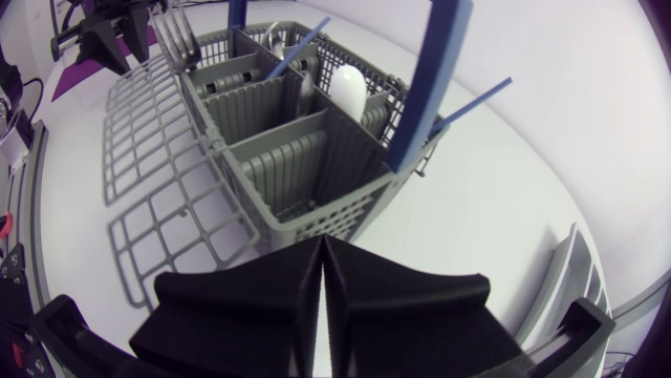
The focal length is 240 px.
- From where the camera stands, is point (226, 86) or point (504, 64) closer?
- Point (226, 86).
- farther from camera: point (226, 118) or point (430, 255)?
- Point (430, 255).
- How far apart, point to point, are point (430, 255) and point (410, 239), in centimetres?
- 2.8 cm.
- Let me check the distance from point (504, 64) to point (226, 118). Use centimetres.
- 62.3 cm.
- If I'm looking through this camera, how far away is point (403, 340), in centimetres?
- 3.4 cm.
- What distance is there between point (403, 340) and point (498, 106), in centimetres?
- 66.9 cm.
